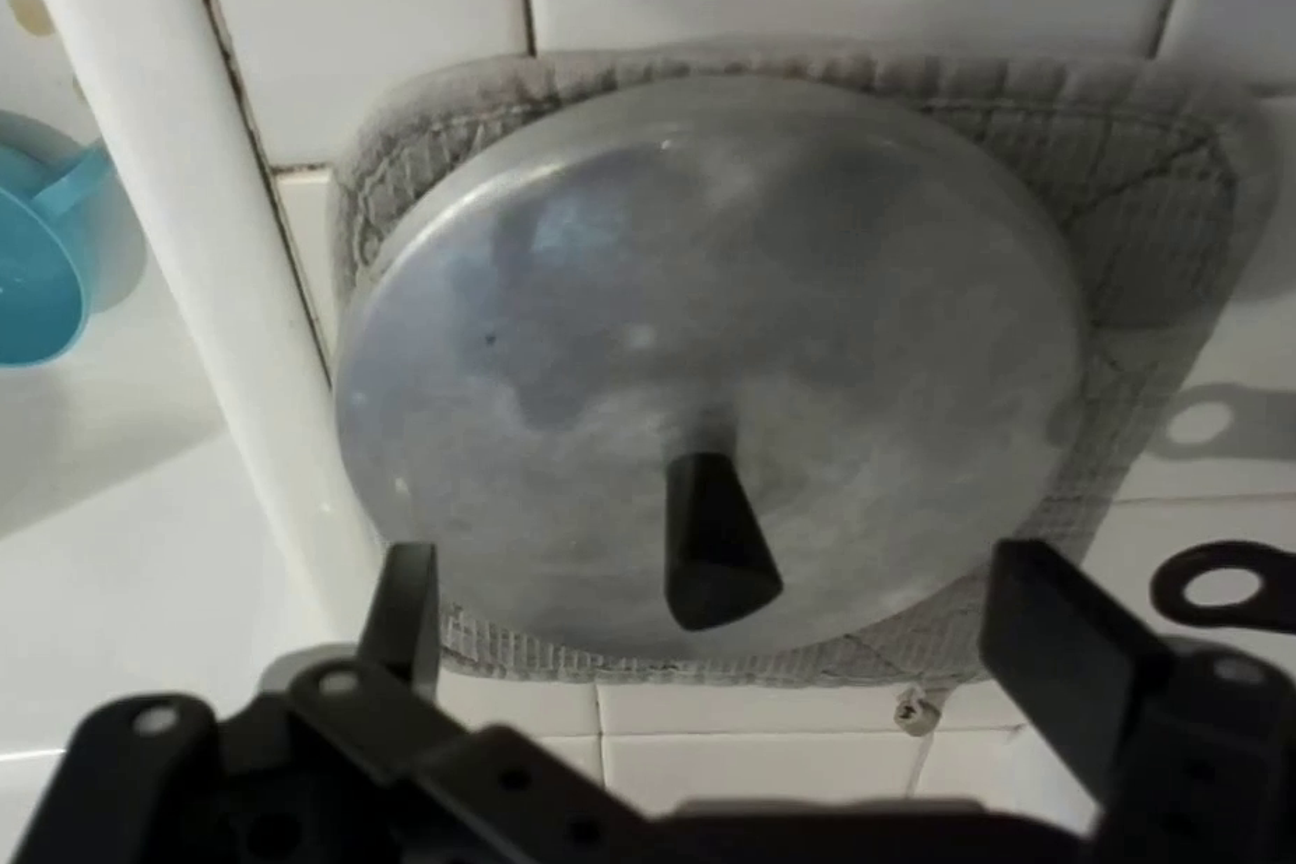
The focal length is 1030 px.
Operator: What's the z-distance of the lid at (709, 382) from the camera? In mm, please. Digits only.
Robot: 195
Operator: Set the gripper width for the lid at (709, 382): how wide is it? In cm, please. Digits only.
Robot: 14.1
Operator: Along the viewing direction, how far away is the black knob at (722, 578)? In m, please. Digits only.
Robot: 0.186
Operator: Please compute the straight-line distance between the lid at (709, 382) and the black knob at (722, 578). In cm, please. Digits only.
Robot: 3.7
